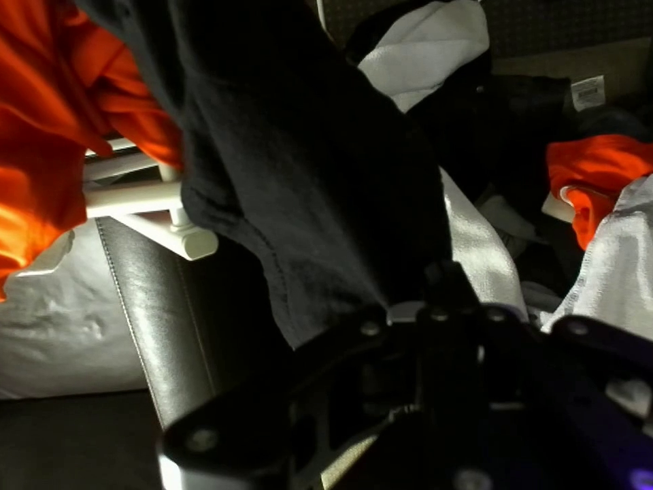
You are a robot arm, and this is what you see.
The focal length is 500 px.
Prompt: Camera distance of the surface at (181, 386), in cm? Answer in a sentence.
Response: From where the picture was taken, the surface at (181, 386) is about 75.1 centimeters away.

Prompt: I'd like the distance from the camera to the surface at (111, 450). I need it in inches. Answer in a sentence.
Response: From the lens, the surface at (111, 450) is about 38.6 inches away.

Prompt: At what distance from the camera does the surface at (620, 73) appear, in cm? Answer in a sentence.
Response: The camera sees the surface at (620, 73) at a depth of 70.7 centimeters.

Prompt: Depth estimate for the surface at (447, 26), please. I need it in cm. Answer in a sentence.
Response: The surface at (447, 26) is at a depth of 62.3 centimeters.

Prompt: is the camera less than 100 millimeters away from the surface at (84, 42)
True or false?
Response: false

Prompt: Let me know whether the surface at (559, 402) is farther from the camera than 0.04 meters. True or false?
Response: true

